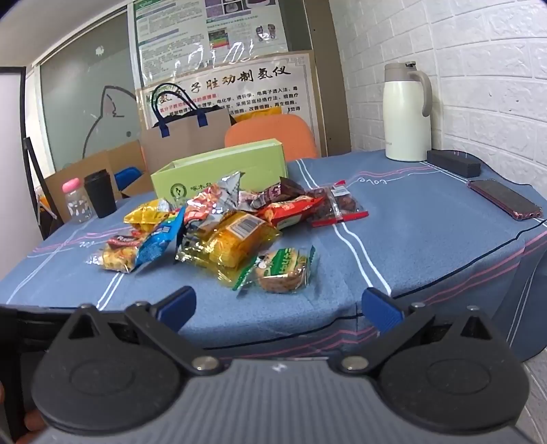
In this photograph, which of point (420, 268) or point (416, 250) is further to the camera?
point (416, 250)

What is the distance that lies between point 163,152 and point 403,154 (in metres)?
0.967

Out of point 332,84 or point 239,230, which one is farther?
point 332,84

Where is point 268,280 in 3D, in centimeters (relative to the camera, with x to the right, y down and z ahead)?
(-1.3, 5.0, 23.4)

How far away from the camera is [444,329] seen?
72mm

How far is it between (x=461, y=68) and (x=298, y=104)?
951 millimetres

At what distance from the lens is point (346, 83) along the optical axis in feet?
3.739

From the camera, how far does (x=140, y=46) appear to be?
98.7cm

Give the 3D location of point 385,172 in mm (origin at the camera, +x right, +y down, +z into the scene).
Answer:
(227, -118, 519)

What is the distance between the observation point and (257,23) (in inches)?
39.67

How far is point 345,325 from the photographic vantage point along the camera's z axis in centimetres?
21.0

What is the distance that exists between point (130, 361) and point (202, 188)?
1.600ft

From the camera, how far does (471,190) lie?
1.215ft

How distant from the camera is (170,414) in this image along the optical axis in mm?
36

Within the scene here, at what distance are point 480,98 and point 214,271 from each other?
1.981 ft

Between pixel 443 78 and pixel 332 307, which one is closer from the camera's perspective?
pixel 332 307

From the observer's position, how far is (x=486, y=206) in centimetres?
30.9

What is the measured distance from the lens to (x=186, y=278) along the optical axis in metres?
0.283

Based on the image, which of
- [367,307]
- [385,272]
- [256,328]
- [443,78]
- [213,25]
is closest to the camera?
[367,307]

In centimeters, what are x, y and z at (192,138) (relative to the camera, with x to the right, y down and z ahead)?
(-39.7, -38.9, 103.4)

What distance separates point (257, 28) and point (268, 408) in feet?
4.760

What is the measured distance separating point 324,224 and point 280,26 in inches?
48.77

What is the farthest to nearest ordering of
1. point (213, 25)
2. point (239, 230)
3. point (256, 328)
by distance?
point (213, 25) → point (239, 230) → point (256, 328)
